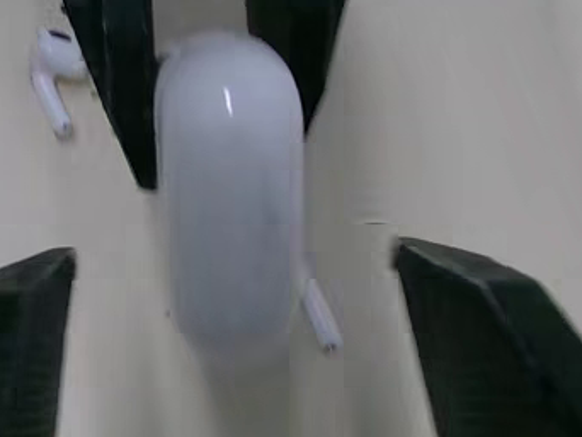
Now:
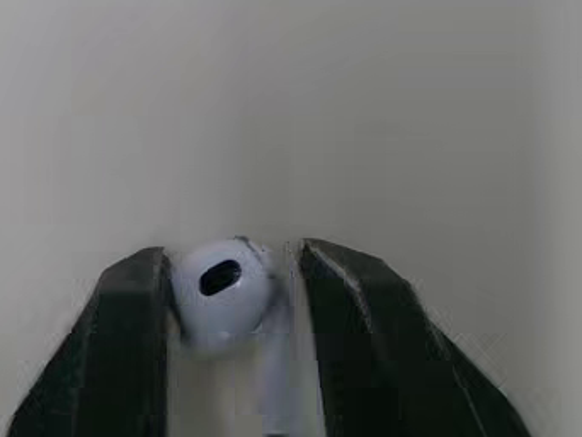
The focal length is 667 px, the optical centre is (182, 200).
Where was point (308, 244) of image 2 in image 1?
on the gripper
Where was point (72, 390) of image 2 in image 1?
on the gripper
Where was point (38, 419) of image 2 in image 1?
on the gripper
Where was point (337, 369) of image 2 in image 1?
on the gripper
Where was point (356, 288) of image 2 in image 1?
on the gripper
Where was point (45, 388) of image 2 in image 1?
on the gripper
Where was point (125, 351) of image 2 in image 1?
on the gripper
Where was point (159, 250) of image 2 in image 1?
on the gripper
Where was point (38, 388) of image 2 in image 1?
on the gripper
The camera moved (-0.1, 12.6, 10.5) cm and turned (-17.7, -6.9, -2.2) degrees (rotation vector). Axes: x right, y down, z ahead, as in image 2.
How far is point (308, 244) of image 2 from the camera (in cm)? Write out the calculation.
Match in image 1: it moves with the camera, so can't triangulate
Depth by eye ≈ 9.4 cm
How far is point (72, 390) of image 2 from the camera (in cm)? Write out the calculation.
Match in image 1: it moves with the camera, so can't triangulate
Depth by eye ≈ 6.9 cm
